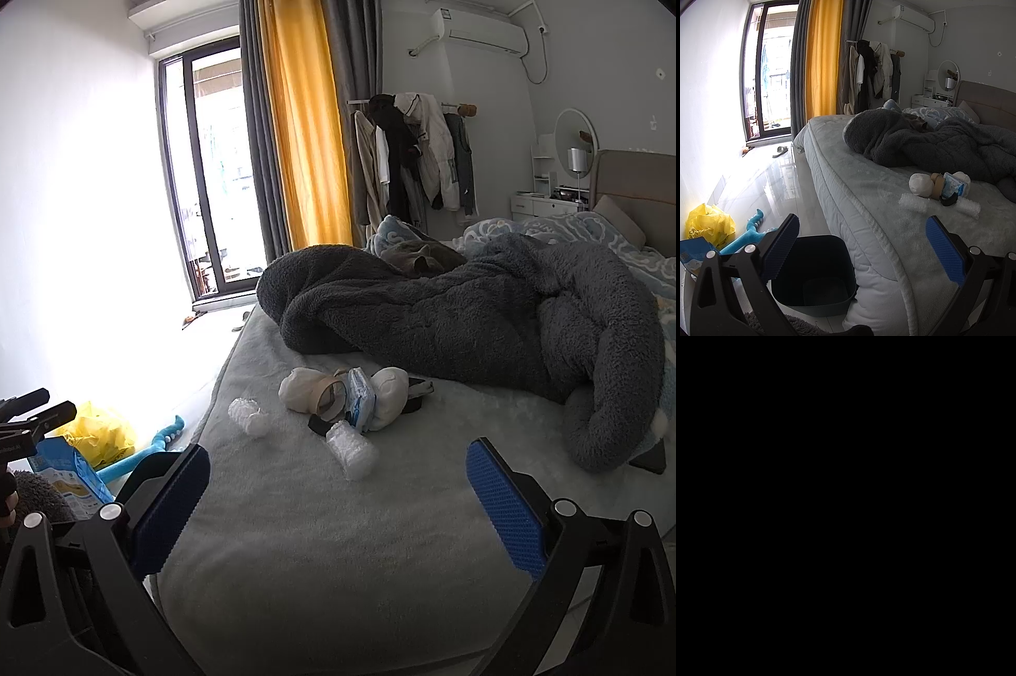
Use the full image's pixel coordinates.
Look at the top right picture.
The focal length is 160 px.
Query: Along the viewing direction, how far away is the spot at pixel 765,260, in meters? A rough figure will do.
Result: 0.06 meters.
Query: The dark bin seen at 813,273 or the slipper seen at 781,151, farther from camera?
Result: The slipper.
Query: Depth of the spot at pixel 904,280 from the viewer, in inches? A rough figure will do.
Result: 7 inches.
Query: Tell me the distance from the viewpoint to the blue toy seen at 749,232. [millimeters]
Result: 686 millimeters.
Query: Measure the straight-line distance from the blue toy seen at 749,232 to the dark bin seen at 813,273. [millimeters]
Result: 437 millimeters.
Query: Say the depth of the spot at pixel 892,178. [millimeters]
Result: 431 millimeters.
